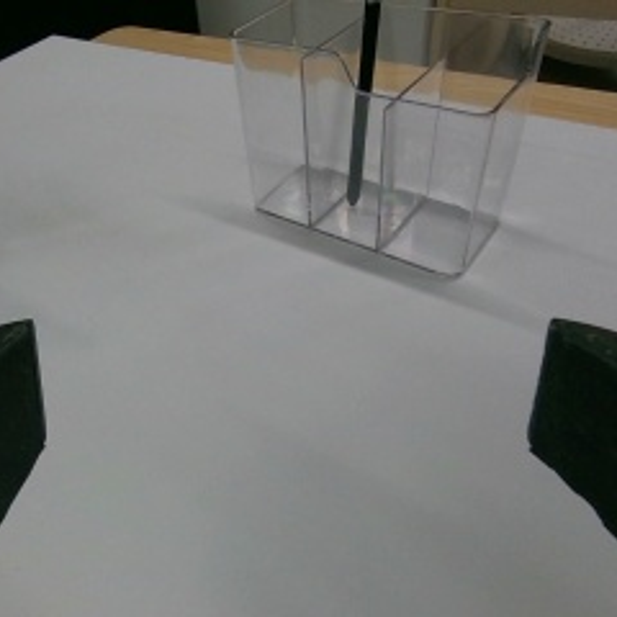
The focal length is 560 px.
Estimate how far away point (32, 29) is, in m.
1.412
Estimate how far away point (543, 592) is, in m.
0.169
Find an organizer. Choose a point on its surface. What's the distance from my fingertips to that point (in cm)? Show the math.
Where the fingertips would meet: at (279, 340), depth ≈ 11.2 cm
Organizer: at (438, 152), depth ≈ 23.1 cm
Ahead = object depth − fingertip depth = 23.1 − 11.2 = 11.9 cm
Right of the fingertips ≈ 7.6 cm
Down from the fingertips ≈ -7.1 cm
Distance = √(ahead² + right² + down²) = √(11.9² + 7.6² + (-7.1)²) = 15.8 cm
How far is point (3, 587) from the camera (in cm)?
19.2
